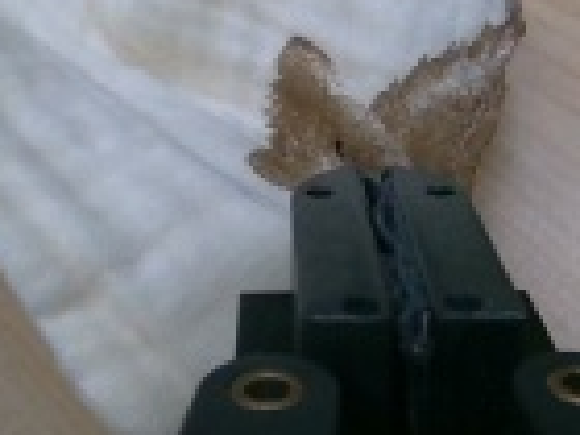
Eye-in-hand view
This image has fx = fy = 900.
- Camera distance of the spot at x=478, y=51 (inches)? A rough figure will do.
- 6in
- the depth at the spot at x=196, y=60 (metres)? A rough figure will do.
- 0.16m
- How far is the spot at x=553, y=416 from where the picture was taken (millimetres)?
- 66mm
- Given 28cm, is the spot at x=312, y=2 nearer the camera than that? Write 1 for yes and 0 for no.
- 1
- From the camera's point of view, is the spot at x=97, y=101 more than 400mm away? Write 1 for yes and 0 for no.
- 0
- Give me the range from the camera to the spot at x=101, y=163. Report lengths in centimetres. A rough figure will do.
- 14cm
